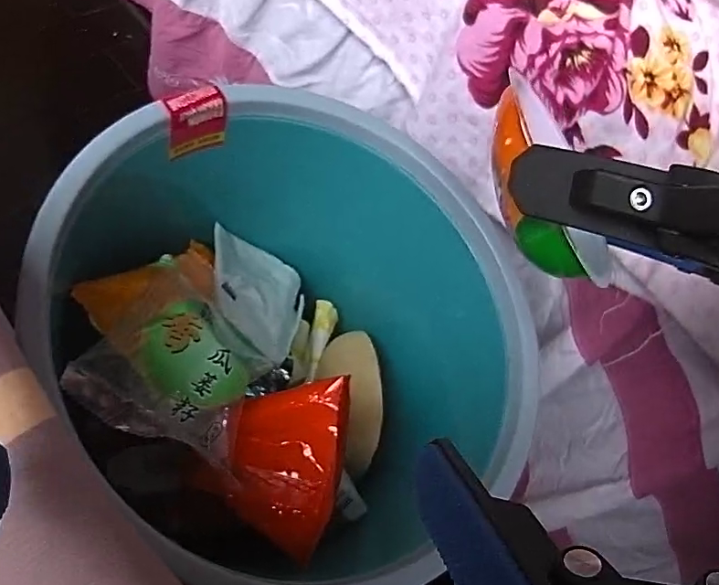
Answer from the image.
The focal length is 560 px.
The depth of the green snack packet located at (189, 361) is 214 millimetres.
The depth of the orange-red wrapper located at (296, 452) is 217 millimetres.
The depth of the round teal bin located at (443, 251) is 310 millimetres.
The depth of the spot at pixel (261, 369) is 257 millimetres.
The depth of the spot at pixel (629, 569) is 419 millimetres.
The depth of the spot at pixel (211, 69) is 486 millimetres.
